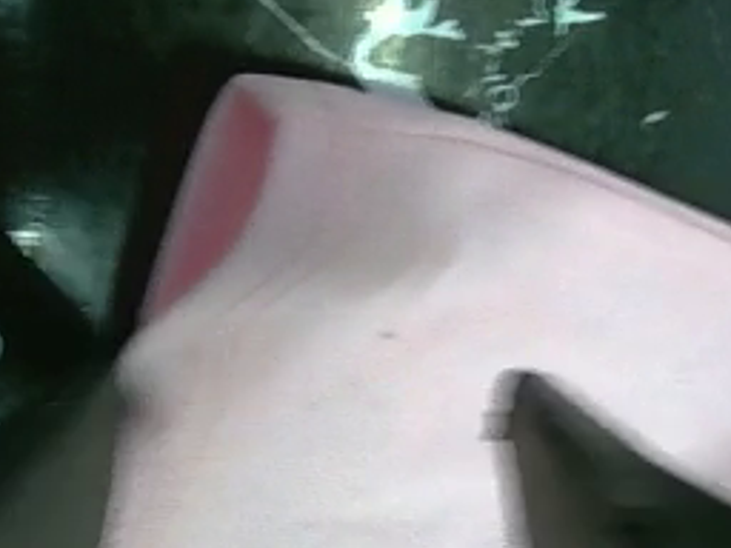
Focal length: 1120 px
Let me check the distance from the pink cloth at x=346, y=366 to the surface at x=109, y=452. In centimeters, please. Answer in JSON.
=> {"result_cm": 4}
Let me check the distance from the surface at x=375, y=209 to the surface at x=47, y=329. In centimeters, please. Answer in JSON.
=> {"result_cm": 5}
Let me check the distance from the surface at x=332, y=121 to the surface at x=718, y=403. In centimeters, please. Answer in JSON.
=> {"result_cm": 11}
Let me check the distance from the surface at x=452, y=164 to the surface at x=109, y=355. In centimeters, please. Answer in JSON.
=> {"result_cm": 5}
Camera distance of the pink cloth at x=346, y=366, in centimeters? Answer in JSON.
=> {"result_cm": 17}
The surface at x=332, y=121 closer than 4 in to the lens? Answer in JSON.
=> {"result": false}
